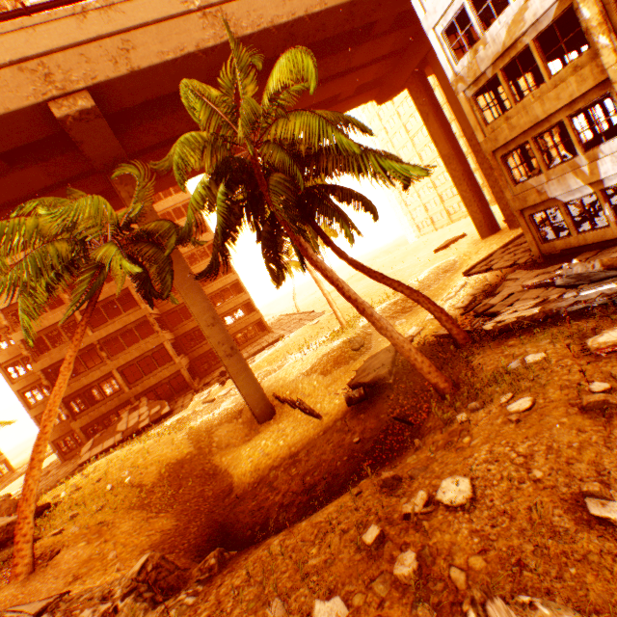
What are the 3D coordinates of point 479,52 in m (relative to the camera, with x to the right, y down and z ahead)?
(7.00, -10.47, 12.62)

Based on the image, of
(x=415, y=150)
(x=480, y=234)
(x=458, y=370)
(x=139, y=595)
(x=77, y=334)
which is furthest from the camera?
(x=415, y=150)

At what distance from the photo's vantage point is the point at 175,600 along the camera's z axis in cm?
574

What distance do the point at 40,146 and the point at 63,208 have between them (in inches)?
505

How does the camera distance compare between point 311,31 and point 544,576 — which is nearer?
point 544,576

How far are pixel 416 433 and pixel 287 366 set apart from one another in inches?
596

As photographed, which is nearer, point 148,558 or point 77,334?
point 148,558

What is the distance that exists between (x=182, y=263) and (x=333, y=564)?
52.4 feet

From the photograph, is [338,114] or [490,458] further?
[338,114]

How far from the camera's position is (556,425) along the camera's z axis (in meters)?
4.85

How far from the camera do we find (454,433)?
6414mm

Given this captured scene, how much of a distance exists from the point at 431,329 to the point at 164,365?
24.3 m

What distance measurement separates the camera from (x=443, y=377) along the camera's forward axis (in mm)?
8367

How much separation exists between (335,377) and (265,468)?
22.1ft

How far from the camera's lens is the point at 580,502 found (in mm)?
3604

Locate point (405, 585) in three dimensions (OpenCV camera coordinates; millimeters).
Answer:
(1140, 3262, 3631)

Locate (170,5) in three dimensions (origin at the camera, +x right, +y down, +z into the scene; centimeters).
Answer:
(-614, -1346, 1370)

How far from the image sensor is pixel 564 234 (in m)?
15.3

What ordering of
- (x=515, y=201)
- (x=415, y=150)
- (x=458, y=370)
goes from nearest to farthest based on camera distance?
(x=458, y=370) < (x=515, y=201) < (x=415, y=150)

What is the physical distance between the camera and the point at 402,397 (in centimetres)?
1131

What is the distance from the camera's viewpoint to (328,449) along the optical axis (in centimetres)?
1143

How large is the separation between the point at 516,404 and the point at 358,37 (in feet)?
80.2

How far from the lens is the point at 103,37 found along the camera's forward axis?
512 inches
